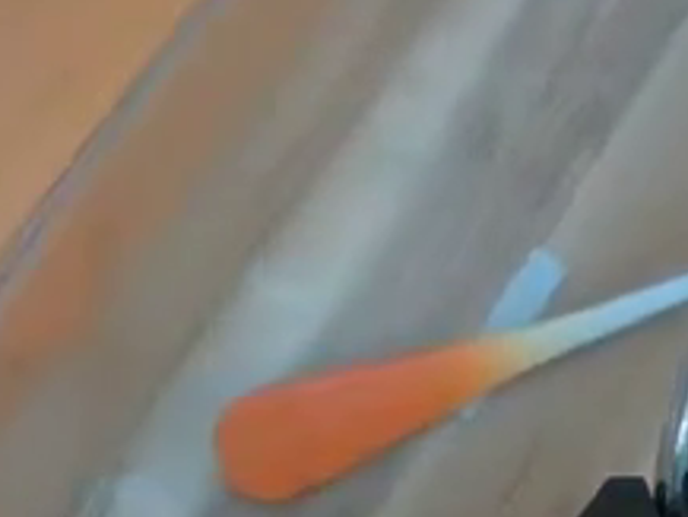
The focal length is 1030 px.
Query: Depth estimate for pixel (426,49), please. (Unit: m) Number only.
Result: 0.236
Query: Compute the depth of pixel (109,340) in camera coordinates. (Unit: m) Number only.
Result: 0.217
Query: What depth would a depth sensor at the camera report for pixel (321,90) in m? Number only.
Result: 0.232
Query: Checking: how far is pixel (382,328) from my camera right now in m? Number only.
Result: 0.221
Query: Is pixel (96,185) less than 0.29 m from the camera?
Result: yes
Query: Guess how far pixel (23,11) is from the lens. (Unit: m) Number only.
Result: 0.232
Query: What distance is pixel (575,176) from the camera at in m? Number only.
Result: 0.231
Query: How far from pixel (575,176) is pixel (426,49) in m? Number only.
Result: 0.044
